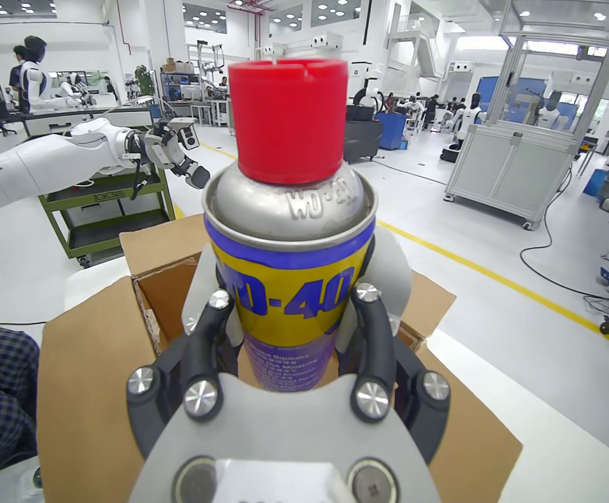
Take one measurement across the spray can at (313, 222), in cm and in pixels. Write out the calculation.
Real size: about 5.6 cm
Endpoints: (208, 233), (374, 216)
Size in pixels = sqrt((374 - 208)^2 + (233 - 216)^2) = 167 px
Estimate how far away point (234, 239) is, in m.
0.070
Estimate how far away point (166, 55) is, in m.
4.863
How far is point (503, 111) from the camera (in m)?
2.205
